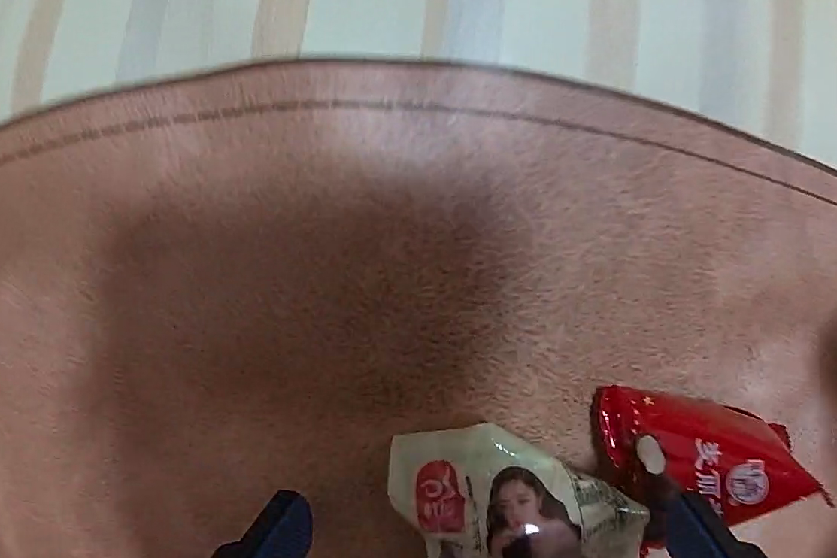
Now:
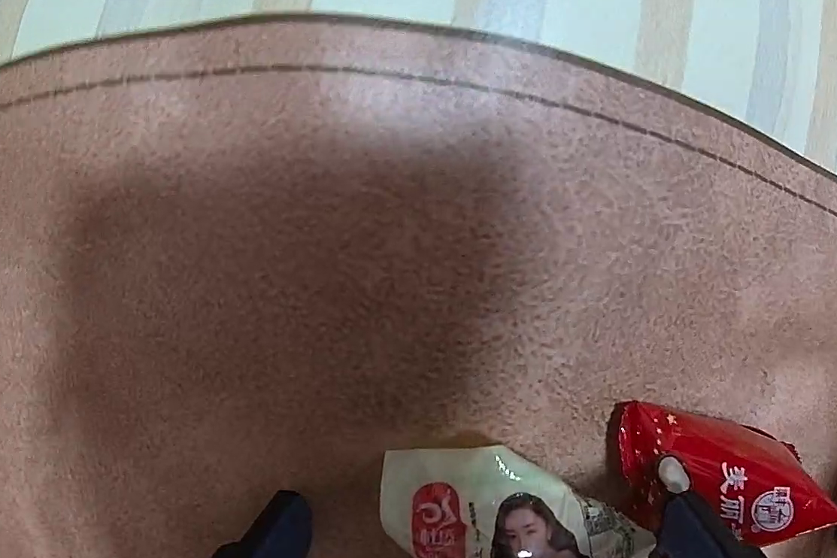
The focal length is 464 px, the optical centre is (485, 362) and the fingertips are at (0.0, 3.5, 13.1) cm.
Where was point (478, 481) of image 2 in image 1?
[473, 457]
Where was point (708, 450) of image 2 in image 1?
[683, 427]
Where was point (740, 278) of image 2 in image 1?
[712, 259]
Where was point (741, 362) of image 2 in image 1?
[723, 339]
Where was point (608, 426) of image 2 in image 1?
[591, 409]
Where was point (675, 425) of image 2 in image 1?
[652, 406]
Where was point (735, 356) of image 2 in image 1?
[715, 334]
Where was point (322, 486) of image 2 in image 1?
[339, 470]
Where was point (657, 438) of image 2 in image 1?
[635, 419]
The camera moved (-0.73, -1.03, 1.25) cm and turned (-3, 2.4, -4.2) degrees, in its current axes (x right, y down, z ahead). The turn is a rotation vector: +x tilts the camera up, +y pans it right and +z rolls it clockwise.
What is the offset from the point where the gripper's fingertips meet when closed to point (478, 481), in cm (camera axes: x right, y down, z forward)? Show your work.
In image 1: (473, 457)
Lens distortion: small
With the camera's turn undone = (473, 457) rotated by (3, -2.4, 4.2) degrees = (448, 430)
Parallax in y = 430 - 481 = -51 px
Pixels from centre = 430 - 362 = 68 px
Depth = (focal length × move down - pixels from centre × move ahead) / parallax = (464 × (-1.03) - 68 × 1.25) / (-51) = (-477.92 - 85) / (-51) = -562.92 / (-51) = 11.0 cm
Right of the camera = (x - centre x) × depth / focal length = (478 - 485) × 11.0 / 464 = -0.2 cm
Down from the camera = (y - centre y) × depth / focal length = (481 - 362) × 11.0 / 464 = 2.8 cm
From the fingertips = (right, down, depth) - fingertips = (-0.2, 2.8, 11.0) - (0.0, 3.5, 13.1) = (-0.2, -0.7, -2.1) cm
Would the fingertips close on that exact spot? maybe
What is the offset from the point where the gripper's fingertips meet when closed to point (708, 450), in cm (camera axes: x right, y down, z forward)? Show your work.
In image 1: (683, 427)
Lens distortion: too large to triangulate
Depth by eye ≈ 11.2 cm
Right of the camera ≈ 6.0 cm
Down from the camera ≈ 2.3 cm
From the fingertips = (right, down, depth) - fingertips = (6.0, 2.3, 11.2) - (0.0, 3.5, 13.1) = (6.0, -1.2, -1.9) cm
Would the fingertips close on that exact spot? no
